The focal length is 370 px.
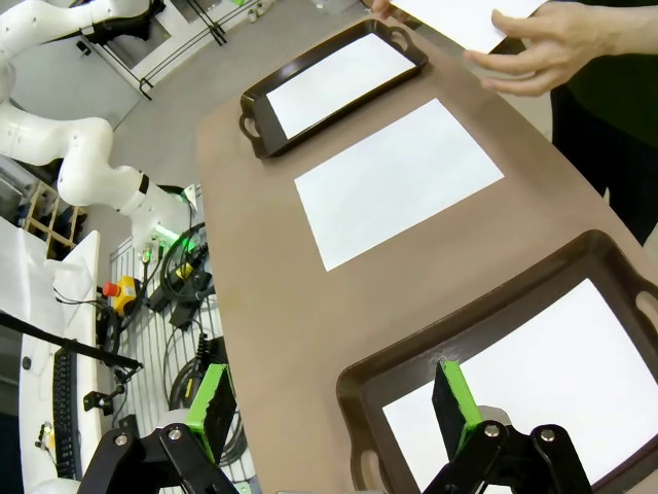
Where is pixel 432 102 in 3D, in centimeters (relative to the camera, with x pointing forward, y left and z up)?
(60.6, -17.9, 28.0)

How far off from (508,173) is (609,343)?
27.6 cm

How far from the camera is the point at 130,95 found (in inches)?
155.23

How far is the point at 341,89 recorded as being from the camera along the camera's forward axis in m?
0.718

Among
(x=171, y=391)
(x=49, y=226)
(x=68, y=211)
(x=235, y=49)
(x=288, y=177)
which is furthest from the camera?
(x=235, y=49)

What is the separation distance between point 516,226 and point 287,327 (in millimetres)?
351

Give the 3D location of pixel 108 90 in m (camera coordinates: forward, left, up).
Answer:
(3.731, 2.810, 2.132)

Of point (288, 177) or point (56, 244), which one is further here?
point (56, 244)

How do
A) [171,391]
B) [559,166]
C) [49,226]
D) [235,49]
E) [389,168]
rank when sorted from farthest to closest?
[235,49] > [49,226] > [171,391] > [389,168] > [559,166]

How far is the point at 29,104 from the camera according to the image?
318.7 cm

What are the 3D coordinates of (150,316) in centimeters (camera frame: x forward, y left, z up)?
(89.7, 47.9, -15.1)

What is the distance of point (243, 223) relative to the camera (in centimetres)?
67.3

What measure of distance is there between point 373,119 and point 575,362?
51.6cm

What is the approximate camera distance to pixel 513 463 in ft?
0.293

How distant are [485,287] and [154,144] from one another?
137.58 inches

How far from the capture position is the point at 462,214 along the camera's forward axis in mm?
492

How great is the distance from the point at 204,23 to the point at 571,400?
15.641ft

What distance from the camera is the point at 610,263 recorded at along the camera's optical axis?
14.20 inches

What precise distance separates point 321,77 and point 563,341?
710 mm

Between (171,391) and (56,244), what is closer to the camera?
(171,391)

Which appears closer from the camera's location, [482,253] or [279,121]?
[482,253]

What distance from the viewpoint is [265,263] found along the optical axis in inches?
23.86

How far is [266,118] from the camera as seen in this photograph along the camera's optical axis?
2.573ft
